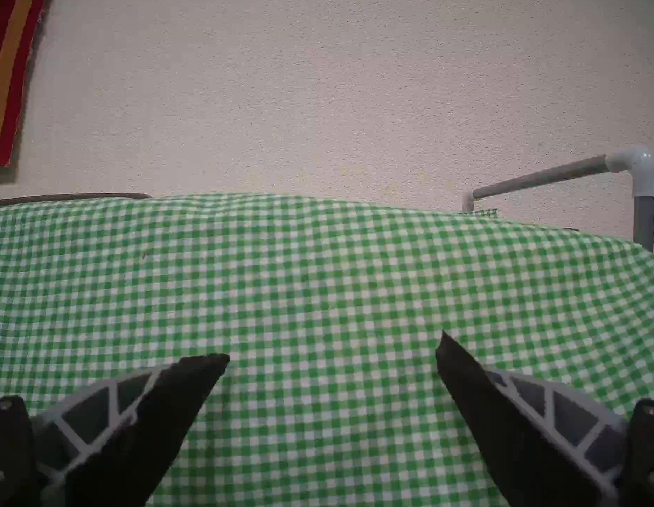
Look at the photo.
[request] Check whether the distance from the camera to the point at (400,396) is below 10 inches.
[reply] yes
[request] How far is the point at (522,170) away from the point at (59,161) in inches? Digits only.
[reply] 27.2
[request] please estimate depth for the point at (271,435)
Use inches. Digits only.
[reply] 4.5
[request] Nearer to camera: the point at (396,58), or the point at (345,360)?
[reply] point at (345,360)
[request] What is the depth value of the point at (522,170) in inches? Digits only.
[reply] 18.5
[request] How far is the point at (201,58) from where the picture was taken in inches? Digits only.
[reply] 18.7
